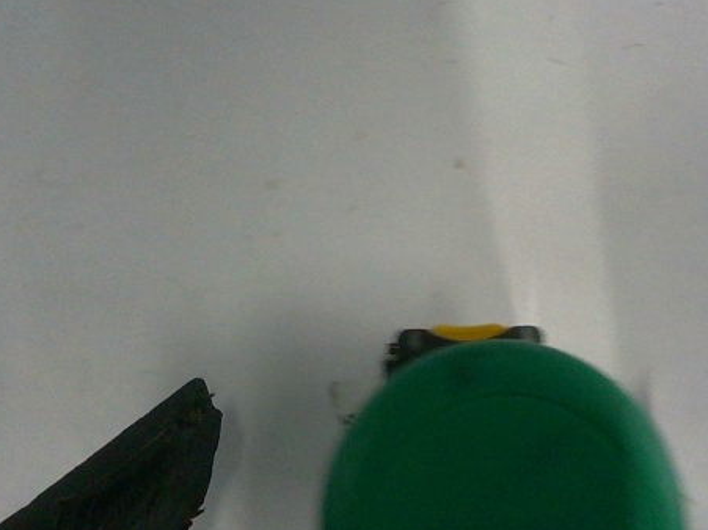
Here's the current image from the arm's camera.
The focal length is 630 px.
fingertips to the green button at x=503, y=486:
32mm.
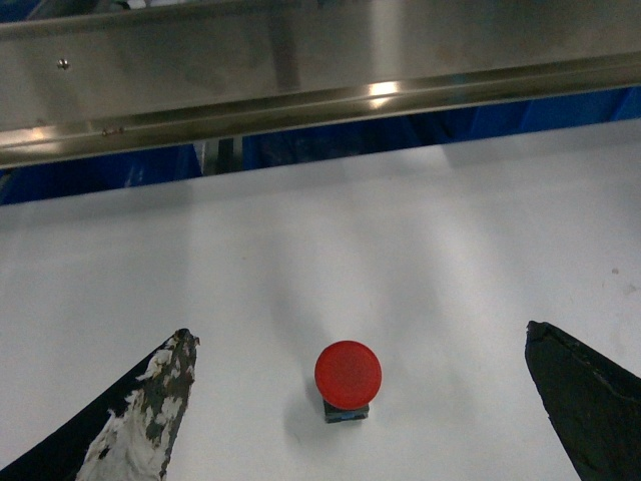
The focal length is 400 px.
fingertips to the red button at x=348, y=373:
136mm.
